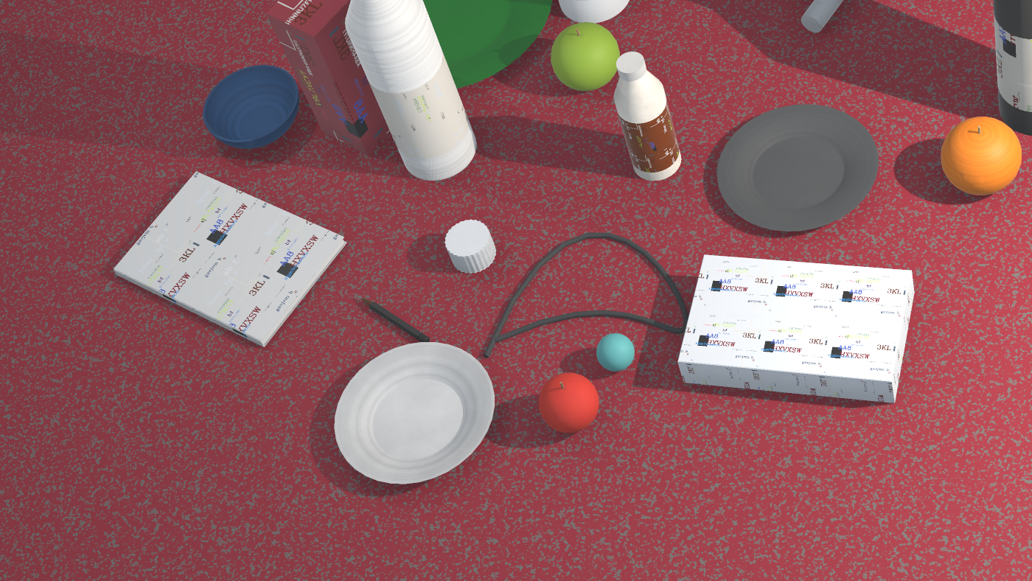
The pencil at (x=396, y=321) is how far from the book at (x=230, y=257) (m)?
About 0.23 m apart.
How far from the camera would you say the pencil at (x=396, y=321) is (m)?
Approximately 2.20 m.
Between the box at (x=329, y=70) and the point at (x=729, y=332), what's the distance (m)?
That's roughly 0.55 m.
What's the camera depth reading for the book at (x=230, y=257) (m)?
2.30 m from the camera.
